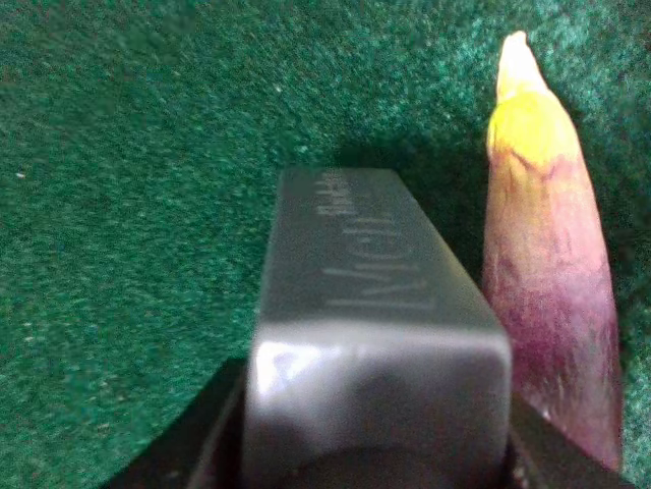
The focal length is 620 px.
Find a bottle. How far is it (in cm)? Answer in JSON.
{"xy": [374, 306], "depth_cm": 8.5}
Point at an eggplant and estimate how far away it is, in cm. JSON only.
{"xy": [550, 294], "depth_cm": 15.0}
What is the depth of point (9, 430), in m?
0.186
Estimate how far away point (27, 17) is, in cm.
17.0
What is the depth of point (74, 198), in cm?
17.6
